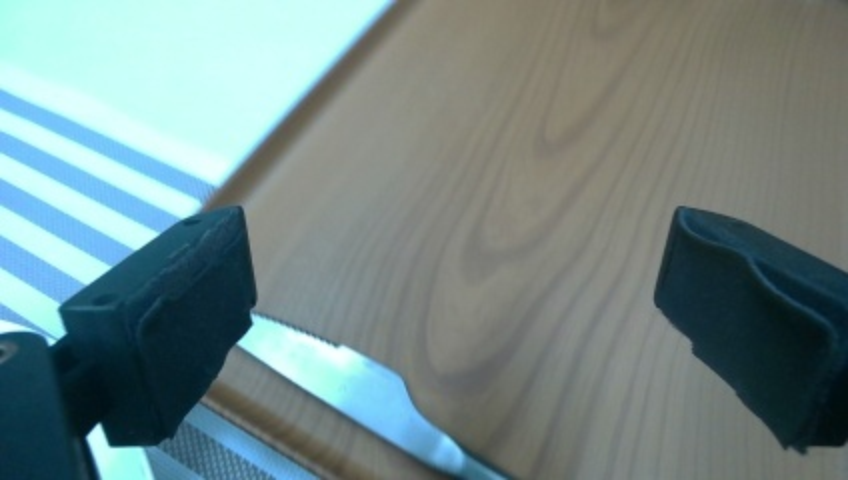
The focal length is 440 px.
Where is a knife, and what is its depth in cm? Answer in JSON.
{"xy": [351, 383], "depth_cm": 16.2}
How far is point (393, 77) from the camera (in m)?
0.25
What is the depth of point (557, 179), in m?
0.21
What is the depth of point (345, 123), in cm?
23.3
